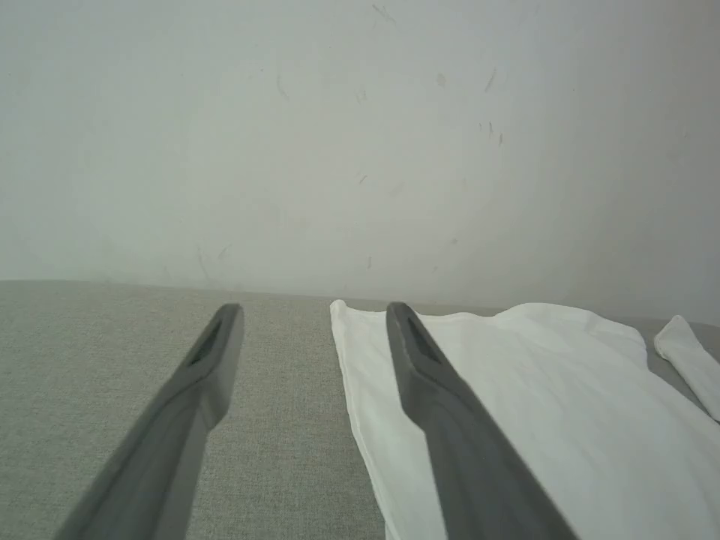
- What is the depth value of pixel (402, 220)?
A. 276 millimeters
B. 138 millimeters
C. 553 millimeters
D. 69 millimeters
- C. 553 millimeters
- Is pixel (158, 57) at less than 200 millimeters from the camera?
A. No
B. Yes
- A. No
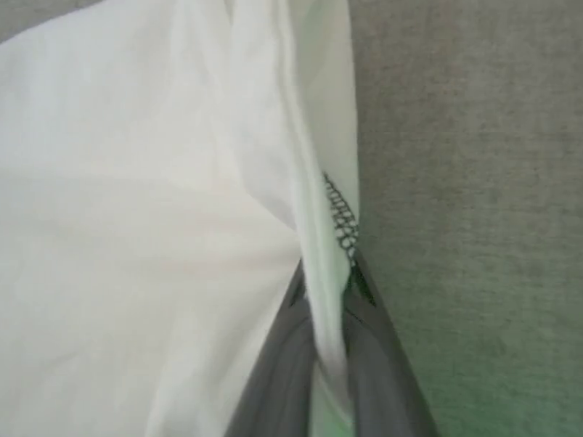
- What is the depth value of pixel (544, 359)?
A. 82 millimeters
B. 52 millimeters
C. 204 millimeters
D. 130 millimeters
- A. 82 millimeters
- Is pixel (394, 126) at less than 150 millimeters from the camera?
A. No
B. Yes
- B. Yes
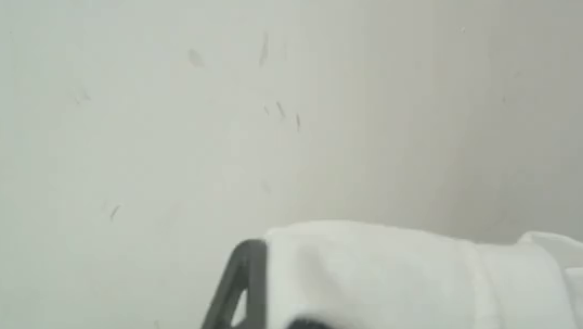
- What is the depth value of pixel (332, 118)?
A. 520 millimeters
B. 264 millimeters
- A. 520 millimeters
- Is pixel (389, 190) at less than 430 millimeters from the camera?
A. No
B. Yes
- A. No
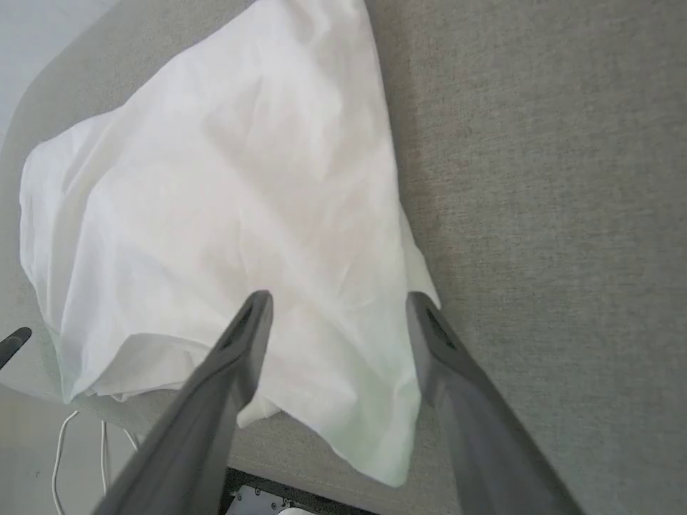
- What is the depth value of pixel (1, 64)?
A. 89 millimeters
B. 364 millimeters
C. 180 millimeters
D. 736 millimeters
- D. 736 millimeters
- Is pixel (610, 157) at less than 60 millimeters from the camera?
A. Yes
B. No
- B. No
